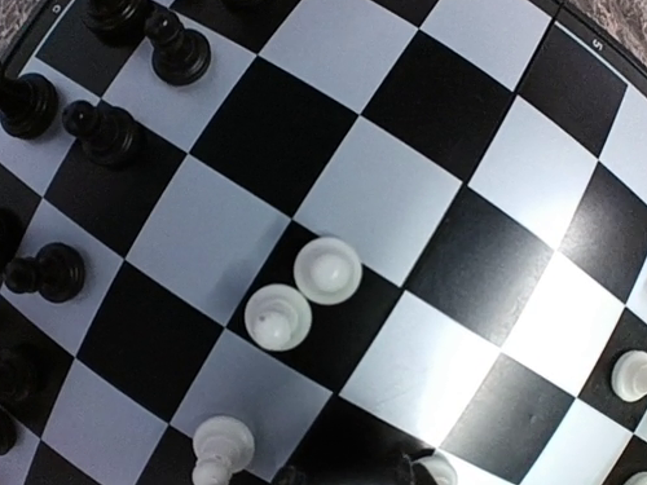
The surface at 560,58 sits 11.3 cm from the camera.
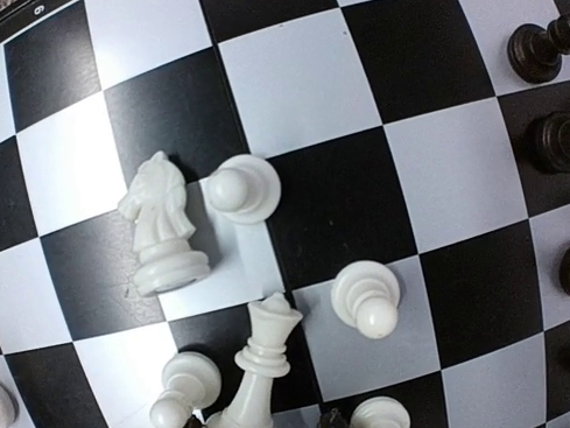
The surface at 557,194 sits 8.8 cm from the camera.
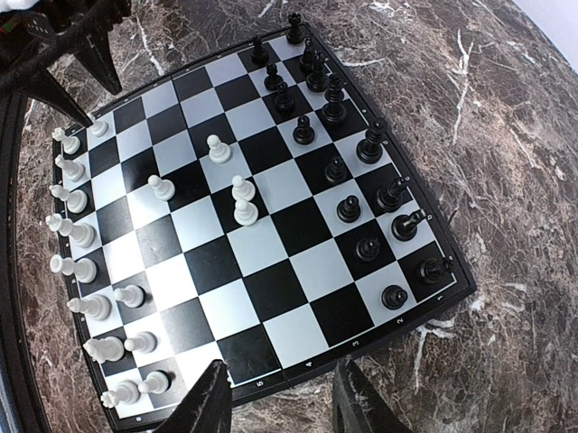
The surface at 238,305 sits 19.1 cm from the camera.
